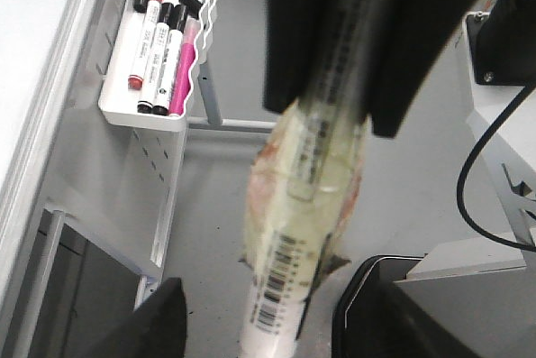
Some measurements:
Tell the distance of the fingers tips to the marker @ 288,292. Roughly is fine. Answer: Right now, the marker @ 288,292 is 2 cm from the gripper tips.
